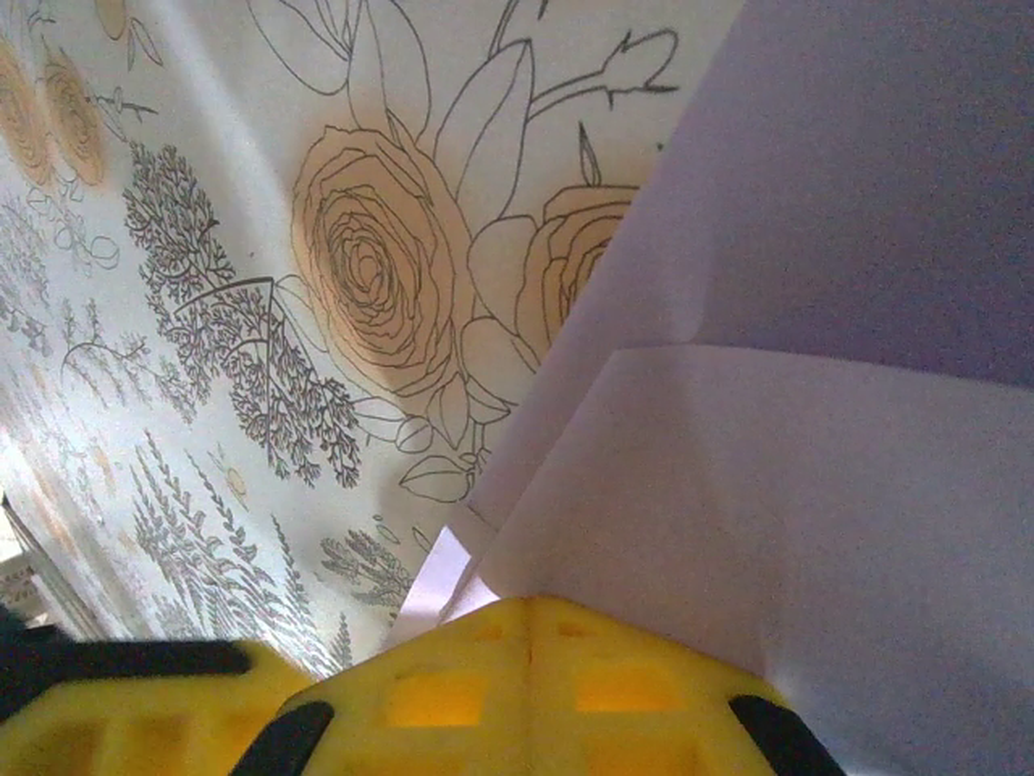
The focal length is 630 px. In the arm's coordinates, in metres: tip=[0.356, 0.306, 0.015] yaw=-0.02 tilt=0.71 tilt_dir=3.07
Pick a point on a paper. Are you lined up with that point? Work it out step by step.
Paper: pixel (794, 421)
Going straight down, the gripper lands at: (536, 622)
Error right in the image: about 0.032 m
Error up in the image: about 0.044 m
Image right, in the arm's axes = (cos(yaw), sin(yaw)) = (cos(-0.02), sin(-0.02)) = (1.000, -0.020)
Image up, in the arm's axes = (-sin(yaw), cos(yaw)) = (0.020, 1.000)
Move = error right * image right + error up * image up = 0.032 * (1.000, -0.020) + 0.044 * (0.020, 1.000) = (0.033, 0.043) m
Target = tip + move = (0.356, 0.306) + (0.033, 0.043) = (0.389, 0.349) m
Length of the move = sqrt(0.033^2 + 0.043^2) = 0.054 m
Lined up (within 0.02 m)? 0.054 >= 0.02, so no
